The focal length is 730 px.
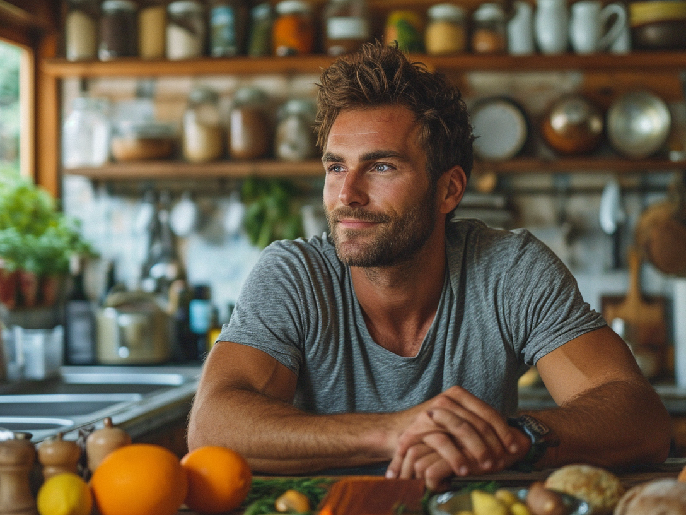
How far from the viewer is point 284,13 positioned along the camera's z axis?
2.70 meters

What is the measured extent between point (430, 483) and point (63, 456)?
406mm

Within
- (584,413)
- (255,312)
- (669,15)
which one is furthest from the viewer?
(669,15)

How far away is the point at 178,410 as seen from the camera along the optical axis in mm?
2059

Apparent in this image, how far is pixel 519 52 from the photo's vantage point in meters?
2.64

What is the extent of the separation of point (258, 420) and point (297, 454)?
0.09 meters

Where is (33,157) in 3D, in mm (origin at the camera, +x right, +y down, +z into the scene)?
(-1234, -399, 2966)

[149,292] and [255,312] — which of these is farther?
[149,292]

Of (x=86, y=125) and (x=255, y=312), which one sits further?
(x=86, y=125)

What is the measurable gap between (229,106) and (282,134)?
35cm

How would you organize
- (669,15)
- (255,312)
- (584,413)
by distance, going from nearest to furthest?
1. (584,413)
2. (255,312)
3. (669,15)

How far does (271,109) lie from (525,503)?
243 centimetres

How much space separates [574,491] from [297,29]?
2279 mm

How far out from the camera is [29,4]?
2724 mm

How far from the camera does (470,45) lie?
275 cm

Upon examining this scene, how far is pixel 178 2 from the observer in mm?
2805

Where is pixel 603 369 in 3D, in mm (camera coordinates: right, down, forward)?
(451, 194, 1240)

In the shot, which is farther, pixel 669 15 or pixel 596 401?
pixel 669 15

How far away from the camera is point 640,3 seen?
2.61m

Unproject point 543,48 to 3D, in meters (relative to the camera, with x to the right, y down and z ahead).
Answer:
(0.73, -0.76, 2.62)

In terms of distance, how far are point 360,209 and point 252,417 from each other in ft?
1.47

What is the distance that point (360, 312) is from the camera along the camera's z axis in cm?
143

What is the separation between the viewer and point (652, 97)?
270cm
